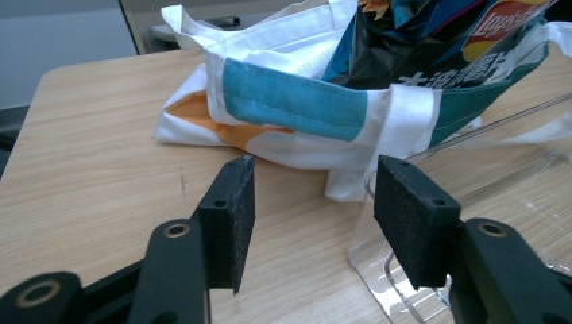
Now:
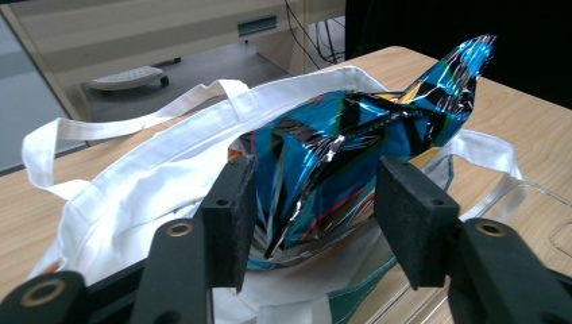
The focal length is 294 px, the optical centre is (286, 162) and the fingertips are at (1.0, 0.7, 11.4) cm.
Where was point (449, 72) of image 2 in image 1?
out of view
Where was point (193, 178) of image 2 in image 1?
[288, 68]
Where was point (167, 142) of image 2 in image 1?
[273, 32]
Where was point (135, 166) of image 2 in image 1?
[246, 44]
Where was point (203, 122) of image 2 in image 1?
[303, 21]
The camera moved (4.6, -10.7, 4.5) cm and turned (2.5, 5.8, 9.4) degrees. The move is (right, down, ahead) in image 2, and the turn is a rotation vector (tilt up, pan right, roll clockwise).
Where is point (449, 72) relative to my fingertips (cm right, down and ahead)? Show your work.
Match in image 1: out of view, so can't triangulate
Estimated depth ≈ 14.0 cm
Right of the camera = (x - centre x) * depth / focal length = (449 - 286) * 14.0 / 294 = 7.8 cm
Down from the camera = (y - centre y) * depth / focal length = (72 - 162) * 14.0 / 294 = -4.3 cm
Offset = (right, down, depth) - fingertips = (7.8, -4.3, 14.0) - (1.0, 0.7, 11.4) = (6.8, -5.0, 2.6) cm
Between the fingers? no
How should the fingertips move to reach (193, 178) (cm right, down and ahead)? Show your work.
Match in image 1: (288, 68)
Lens distortion: small
Corrected for the turn = (288, 68) rotated by (-2.5, -5.8, -9.4) degrees = (244, 85)
Shift in y = 85 - 178 = -93 px
Pixels from centre = 85 - 162 = -77 px
Depth = (focal length * move down - pixels from centre * move ahead) / shift = (294 * (-10.7) - (-77) * 4.5) / (-93) = (-3145.8 - (-346.5)) / (-93) = -2799.3 / (-93) = 30.1 cm
Right of the camera = (x - centre x) * depth / focal length = (193 - 286) * 30.1 / 294 = -9.5 cm
Down from the camera = (y - centre y) * depth / focal length = (178 - 162) * 30.1 / 294 = 1.6 cm
Offset = (right, down, depth) - fingertips = (-9.5, 1.6, 30.1) - (1.0, 0.7, 11.4) = (-10.5, 0.9, 18.7) cm
Between the fingers? no
